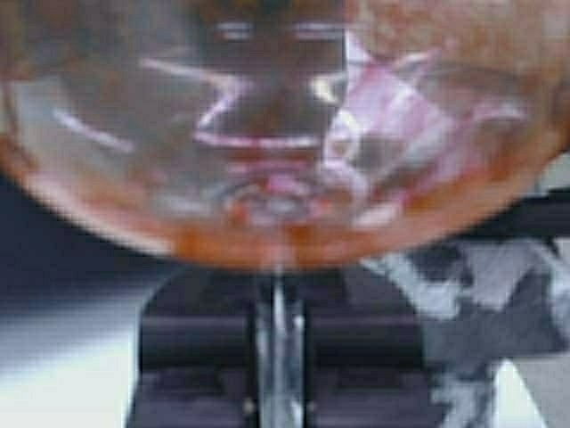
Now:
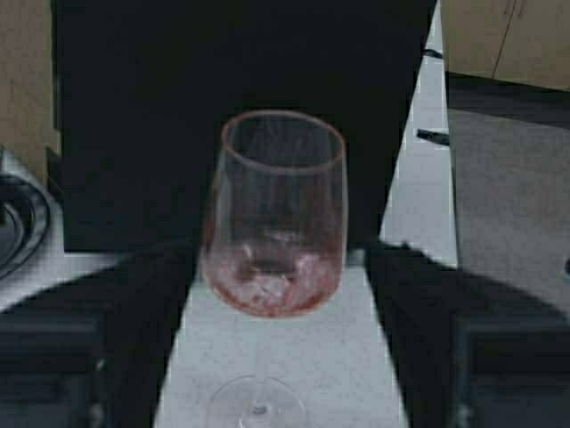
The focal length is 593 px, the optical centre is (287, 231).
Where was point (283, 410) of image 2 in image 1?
out of view
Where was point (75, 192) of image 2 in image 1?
out of view
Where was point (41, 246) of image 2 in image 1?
out of view
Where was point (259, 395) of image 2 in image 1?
out of view
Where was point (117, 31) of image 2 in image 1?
out of view
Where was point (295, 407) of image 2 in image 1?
out of view
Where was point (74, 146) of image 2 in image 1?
out of view
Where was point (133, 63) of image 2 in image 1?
out of view
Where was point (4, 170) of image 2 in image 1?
out of view
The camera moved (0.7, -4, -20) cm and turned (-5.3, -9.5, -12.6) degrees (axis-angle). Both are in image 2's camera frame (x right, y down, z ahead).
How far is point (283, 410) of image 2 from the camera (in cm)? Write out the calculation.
Same point in image 1: out of view, so can't triangulate
Depth ≈ 41.4 cm
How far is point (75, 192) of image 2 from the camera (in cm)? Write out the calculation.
Same point in image 1: out of view, so can't triangulate
Depth ≈ 47.6 cm
